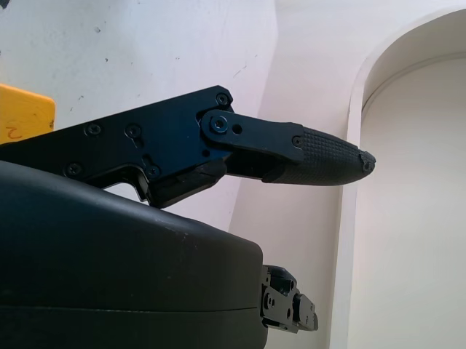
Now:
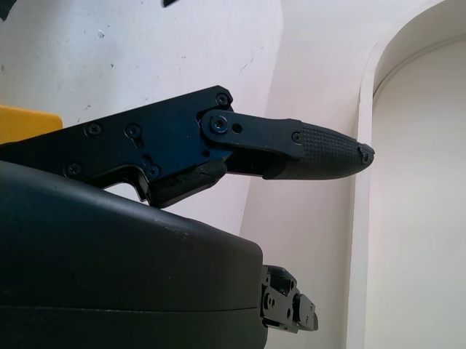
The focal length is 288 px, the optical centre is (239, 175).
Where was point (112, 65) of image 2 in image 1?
[107, 60]
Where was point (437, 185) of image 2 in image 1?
[422, 195]
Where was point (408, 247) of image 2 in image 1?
[393, 255]
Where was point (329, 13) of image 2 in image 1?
[323, 26]
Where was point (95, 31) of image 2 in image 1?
[92, 26]
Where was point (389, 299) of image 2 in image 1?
[372, 306]
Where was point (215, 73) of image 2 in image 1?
[210, 75]
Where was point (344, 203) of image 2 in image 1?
[332, 210]
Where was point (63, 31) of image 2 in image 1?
[61, 23]
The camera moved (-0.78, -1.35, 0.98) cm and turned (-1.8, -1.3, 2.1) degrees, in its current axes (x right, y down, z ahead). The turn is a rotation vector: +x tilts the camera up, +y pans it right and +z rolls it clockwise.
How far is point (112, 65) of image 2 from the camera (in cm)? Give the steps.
Match in image 1: (107, 60)
Lens distortion: small
Corrected for the turn = (107, 60) rotated by (1.8, 1.3, -2.1) degrees = (109, 55)
Shift in y = 55 - 65 = -10 px
Pixels from centre = 55 - 175 = -120 px
Depth = (focal length * move down - pixels from centre * move ahead) / shift = (288 * (-1.35) - (-120) * 0.98) / (-10) = (-388.8 - (-117.6)) / (-10) = -271.2 / (-10) = 27.1 cm
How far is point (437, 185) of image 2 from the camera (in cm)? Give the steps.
Match in image 1: (422, 195)
Lens distortion: small
Corrected for the turn = (422, 195) rotated by (1.8, 1.3, -2.1) degrees = (432, 179)
Shift in y = 179 - 185 = -6 px, too small to triangulate
Estimated depth ≈ 72.4 cm
